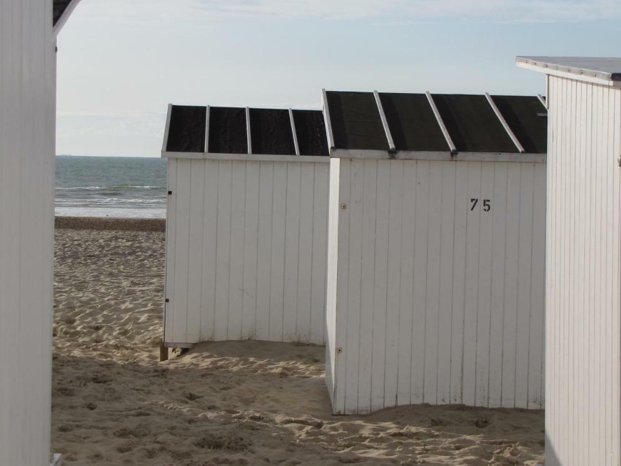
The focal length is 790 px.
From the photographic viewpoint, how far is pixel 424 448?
5.81m

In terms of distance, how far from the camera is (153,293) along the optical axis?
1247 centimetres

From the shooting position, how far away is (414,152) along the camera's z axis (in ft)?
21.6

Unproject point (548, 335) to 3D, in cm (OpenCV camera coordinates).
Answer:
(143, 62, 476)

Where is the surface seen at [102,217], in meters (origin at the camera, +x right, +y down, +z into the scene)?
(-8.14, -0.62, 30.75)

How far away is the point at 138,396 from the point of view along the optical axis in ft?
23.4

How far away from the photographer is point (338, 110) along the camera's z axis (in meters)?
7.22

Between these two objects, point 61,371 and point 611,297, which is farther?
point 61,371

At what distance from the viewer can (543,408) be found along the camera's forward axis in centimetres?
687

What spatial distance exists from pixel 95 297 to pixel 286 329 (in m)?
3.89

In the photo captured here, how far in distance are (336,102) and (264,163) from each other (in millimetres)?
1900

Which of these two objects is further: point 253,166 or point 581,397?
point 253,166

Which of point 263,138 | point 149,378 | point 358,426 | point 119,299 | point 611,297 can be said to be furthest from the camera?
point 119,299

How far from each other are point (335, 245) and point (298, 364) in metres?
2.22

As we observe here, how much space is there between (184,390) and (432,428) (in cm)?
243

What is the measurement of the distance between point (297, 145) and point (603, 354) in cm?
585

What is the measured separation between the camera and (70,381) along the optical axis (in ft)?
24.8

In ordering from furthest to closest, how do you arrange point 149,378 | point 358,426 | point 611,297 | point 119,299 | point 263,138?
point 119,299 → point 263,138 → point 149,378 → point 358,426 → point 611,297

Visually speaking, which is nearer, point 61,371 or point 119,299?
point 61,371

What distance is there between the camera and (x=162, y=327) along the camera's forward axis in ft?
33.1

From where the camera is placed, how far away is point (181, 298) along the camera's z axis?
356 inches

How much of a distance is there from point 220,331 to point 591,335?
18.6 feet

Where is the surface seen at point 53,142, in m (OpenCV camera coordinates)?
(-1.31, -0.46, 4.02)
